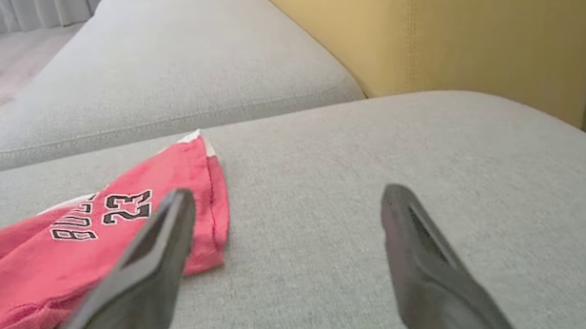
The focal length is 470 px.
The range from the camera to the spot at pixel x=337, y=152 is 0.385 m.
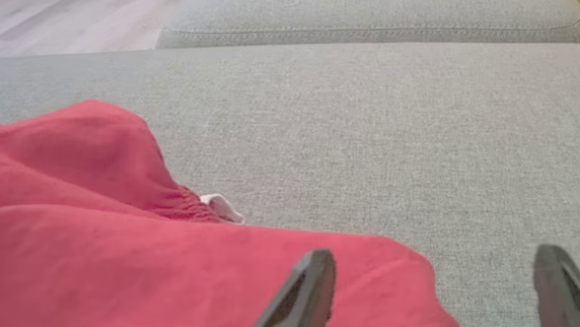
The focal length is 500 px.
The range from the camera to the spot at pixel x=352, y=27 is 0.604 m.
